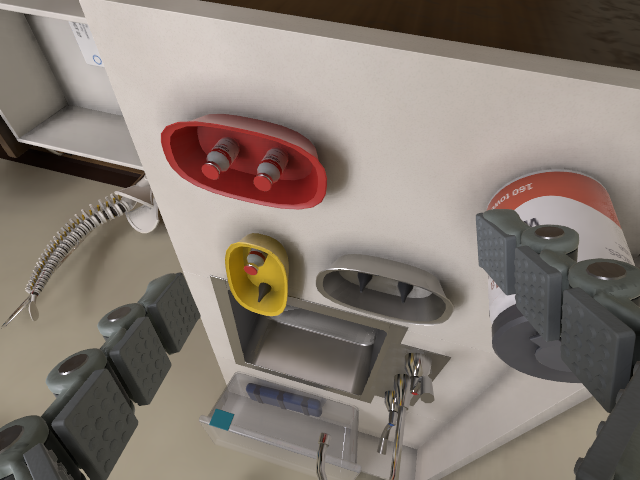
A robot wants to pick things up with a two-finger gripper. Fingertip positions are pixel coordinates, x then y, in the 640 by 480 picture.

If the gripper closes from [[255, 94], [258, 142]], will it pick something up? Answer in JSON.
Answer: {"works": true}

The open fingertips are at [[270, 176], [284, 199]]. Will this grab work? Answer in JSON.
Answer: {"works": true}

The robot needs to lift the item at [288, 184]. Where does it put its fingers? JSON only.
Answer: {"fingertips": [[240, 92], [246, 139]]}

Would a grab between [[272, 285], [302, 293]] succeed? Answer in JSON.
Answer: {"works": true}

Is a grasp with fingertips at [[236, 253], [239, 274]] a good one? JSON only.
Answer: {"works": false, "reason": "too_narrow"}

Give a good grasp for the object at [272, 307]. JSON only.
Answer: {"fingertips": [[221, 261], [254, 268]]}

